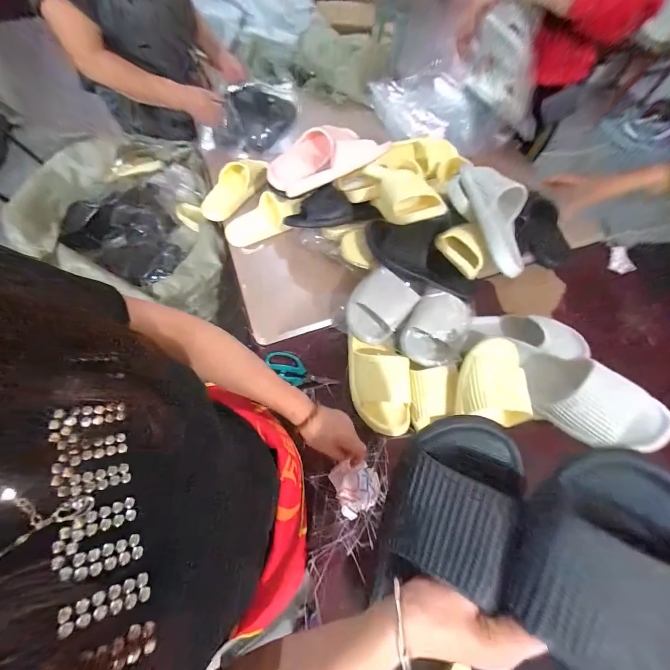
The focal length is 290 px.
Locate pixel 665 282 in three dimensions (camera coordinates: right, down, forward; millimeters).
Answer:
(735, -118, 648)

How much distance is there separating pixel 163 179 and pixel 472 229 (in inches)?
41.77

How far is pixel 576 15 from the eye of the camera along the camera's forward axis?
637mm

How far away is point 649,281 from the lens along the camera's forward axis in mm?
660

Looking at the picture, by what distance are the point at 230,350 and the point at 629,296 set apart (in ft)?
2.857

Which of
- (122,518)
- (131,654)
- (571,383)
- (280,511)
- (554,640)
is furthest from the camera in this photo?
(571,383)

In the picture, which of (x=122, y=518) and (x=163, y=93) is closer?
(x=122, y=518)

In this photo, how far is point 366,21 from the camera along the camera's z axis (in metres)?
1.681

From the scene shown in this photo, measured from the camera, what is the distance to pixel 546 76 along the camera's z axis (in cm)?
76.6

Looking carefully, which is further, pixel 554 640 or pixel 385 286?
pixel 385 286

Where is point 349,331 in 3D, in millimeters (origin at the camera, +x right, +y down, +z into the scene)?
(29, -6, 577)

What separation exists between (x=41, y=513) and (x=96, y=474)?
0.93 inches

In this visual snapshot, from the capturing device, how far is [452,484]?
0.261m

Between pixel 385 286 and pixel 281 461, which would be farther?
pixel 385 286

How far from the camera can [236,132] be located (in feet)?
2.878

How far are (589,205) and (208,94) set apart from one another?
103.9 cm

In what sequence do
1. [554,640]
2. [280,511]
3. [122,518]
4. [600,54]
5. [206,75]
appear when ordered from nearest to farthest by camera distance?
1. [122,518]
2. [554,640]
3. [280,511]
4. [600,54]
5. [206,75]

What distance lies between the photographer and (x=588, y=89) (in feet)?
6.011

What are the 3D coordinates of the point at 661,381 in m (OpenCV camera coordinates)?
(0.663, 0.095, 0.593)

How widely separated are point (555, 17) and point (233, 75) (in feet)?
3.161

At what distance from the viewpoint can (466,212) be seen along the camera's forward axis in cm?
57.4

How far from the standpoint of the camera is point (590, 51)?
757mm

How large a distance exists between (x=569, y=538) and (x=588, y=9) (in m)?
1.033
